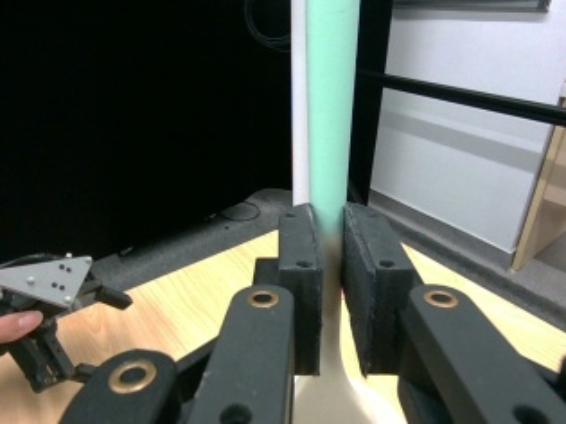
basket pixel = no basket visible
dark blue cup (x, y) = no dark blue cup in this image
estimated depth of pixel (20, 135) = 1.24 m
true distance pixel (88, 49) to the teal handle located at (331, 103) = 1.43 m
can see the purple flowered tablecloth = no
